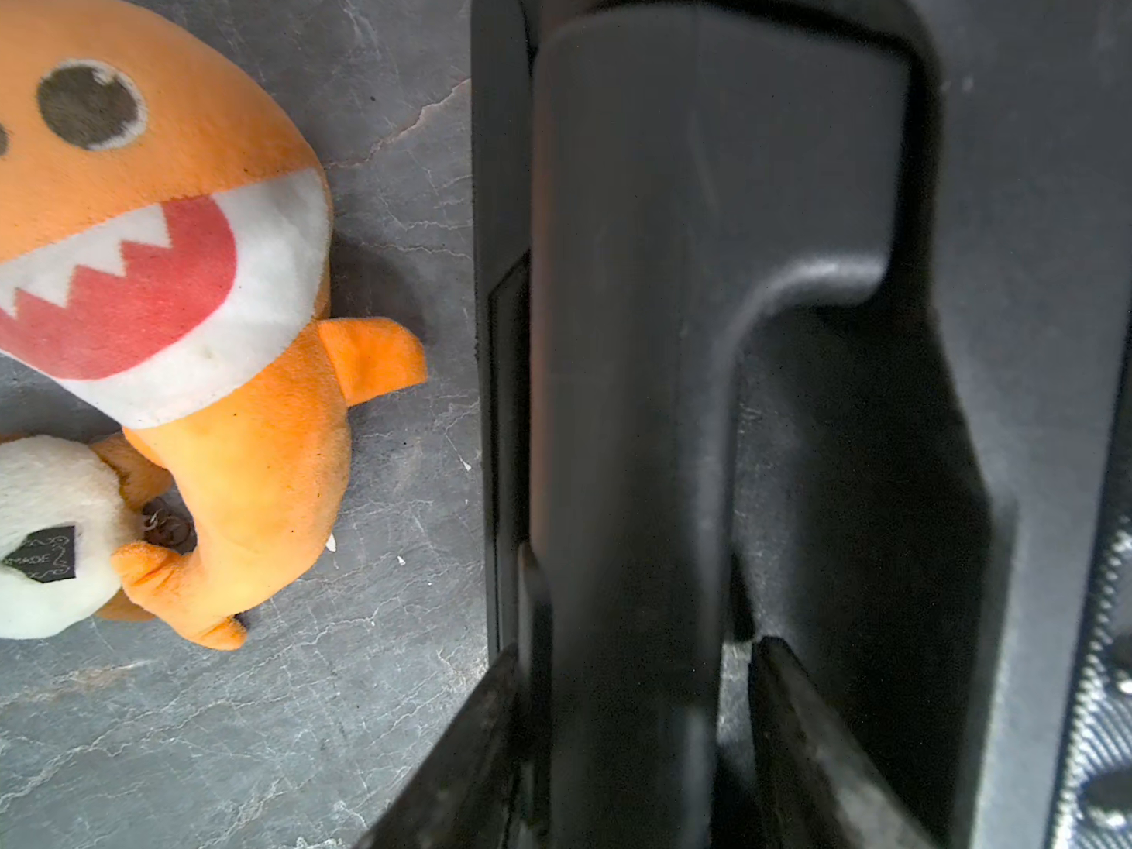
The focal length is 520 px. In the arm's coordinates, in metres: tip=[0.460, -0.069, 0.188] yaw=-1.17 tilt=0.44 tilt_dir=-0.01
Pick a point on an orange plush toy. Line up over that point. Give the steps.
Orange plush toy: pixel (144, 260)
Going straight down, the gripper lands at: (581, 471)
Error right in the image ≈ -0.128 m
Error up in the image ≈ 0.080 m
Image right, in the arm's axes = (cos(yaw), sin(yaw)) = (cos(-1.17), sin(-1.17)) = (0.390, -0.921)
Image up, in the arm's axes = (-sin(yaw), cos(yaw)) = (0.921, 0.390)
Move = error right × image right + error up × image up = -0.128 × (0.390, -0.921) + 0.080 × (0.921, 0.390) = (0.024, 0.149) m
Goal = tip + move = (0.460, -0.069) + (0.024, 0.149) = (0.484, 0.080) m
Distance to move = √(0.024² + 0.149²) = 0.151 m
Lined up before moving (within 0.02 m)? 0.151 ≥ 0.02, so no
